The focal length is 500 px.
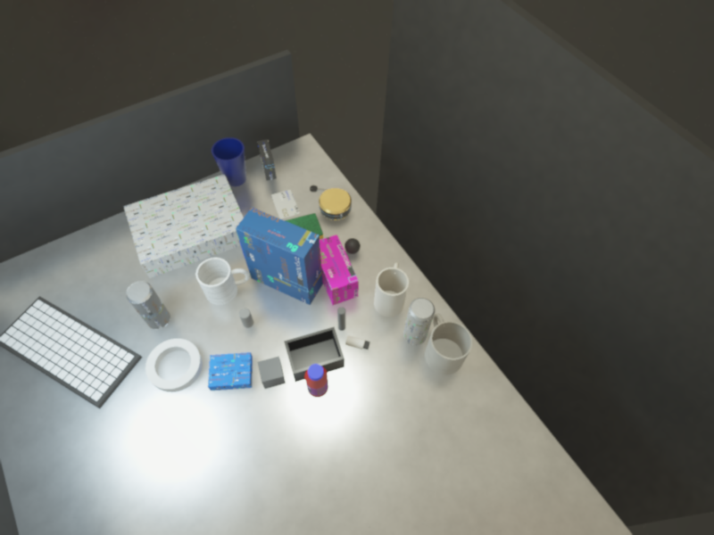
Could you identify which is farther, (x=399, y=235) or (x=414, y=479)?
(x=399, y=235)

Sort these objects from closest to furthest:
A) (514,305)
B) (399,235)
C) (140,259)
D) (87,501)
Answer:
(87,501)
(140,259)
(514,305)
(399,235)

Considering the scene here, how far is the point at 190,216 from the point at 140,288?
0.25 metres

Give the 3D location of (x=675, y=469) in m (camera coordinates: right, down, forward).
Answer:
(0.741, 0.471, 1.168)

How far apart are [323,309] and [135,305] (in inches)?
15.81

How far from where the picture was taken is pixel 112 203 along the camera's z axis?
1.39 metres

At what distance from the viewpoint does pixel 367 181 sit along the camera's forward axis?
2.20 m

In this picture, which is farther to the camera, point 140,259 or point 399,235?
point 399,235

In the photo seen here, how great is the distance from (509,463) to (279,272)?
2.013 feet

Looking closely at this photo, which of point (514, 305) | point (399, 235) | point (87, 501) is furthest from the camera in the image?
point (399, 235)

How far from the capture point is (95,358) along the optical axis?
107.5 centimetres

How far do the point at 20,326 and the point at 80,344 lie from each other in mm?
151

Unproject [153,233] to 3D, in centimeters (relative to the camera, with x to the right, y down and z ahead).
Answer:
(-48.2, -8.2, 119.2)

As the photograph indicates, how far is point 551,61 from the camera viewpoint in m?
0.95

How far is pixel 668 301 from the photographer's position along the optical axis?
0.96m

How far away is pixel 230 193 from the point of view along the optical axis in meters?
1.26

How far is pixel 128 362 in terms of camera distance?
3.529 ft

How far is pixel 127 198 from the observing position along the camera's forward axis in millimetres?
1405

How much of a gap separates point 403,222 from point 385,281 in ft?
2.41

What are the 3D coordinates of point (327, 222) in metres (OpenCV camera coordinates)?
(-0.077, -0.117, 1.298)

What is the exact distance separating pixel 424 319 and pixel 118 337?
67.9cm

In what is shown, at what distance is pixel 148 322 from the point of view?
1097mm

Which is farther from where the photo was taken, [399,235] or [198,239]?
[399,235]
